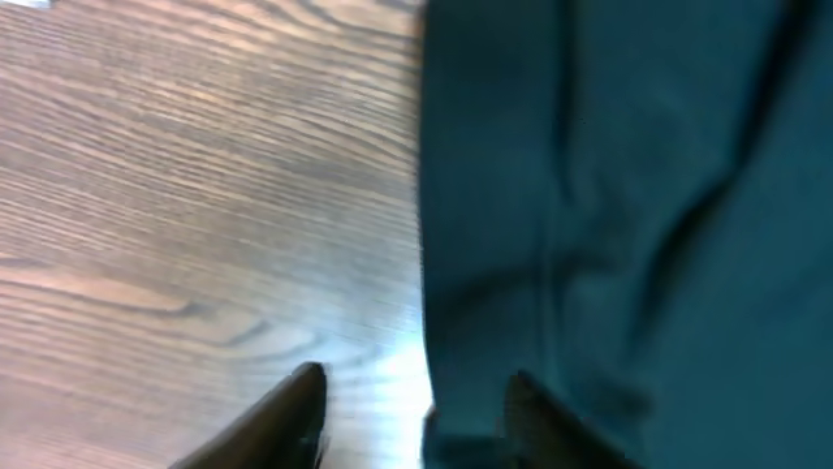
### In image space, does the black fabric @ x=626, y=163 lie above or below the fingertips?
In the shot, the black fabric @ x=626, y=163 is above the fingertips.

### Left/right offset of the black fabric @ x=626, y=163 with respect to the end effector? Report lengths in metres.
0.092 m right or so.

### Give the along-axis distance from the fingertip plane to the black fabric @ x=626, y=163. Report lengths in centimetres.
Something like 11.0 cm.

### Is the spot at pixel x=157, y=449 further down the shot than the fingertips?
Yes.

